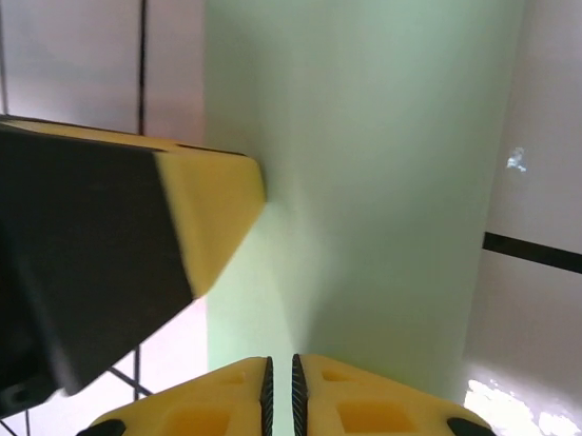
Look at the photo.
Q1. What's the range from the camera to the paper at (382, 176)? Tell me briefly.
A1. 105 millimeters or so.

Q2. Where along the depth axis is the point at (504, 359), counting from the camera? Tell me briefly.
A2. It's about 97 millimeters away.

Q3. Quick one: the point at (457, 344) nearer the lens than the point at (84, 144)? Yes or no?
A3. No.

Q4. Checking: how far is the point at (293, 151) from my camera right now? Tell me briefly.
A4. Somewhere near 117 millimeters.

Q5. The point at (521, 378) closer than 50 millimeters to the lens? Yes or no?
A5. No.

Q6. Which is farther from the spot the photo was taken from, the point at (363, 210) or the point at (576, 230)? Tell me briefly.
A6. The point at (363, 210).

